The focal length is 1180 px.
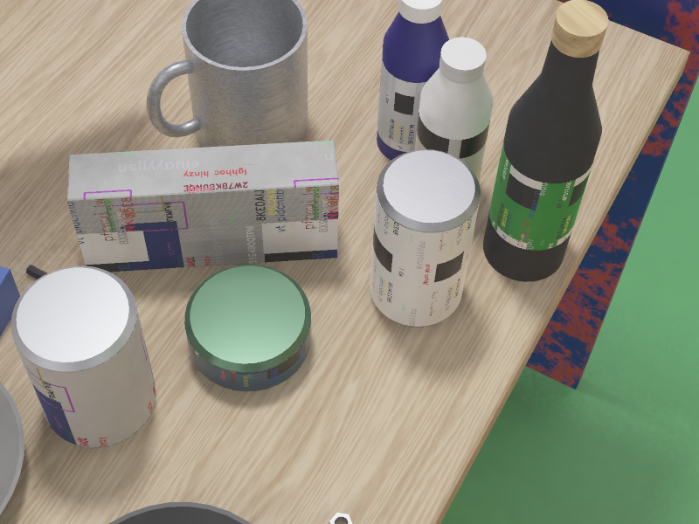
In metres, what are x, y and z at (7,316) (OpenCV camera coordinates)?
(-0.237, 0.038, 0.816)

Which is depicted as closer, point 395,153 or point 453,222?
point 453,222

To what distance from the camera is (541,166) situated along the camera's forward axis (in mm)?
744

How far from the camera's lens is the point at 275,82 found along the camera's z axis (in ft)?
2.728

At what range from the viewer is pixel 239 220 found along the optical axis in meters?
0.809

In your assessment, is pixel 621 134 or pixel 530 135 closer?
pixel 530 135

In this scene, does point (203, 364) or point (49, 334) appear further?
point (203, 364)

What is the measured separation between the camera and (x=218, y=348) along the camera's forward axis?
2.537 ft

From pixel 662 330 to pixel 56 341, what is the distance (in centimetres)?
106.0

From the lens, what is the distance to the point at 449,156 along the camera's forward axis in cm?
75.7

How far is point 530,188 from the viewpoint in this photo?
30.09 inches

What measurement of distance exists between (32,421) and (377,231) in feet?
0.854

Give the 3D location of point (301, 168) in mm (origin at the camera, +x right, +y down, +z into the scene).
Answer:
(-32, -63, 793)

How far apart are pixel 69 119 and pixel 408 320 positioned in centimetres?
32.2

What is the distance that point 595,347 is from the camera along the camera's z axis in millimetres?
1551

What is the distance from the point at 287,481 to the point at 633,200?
0.581 m

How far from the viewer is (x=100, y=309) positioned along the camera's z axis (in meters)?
0.700
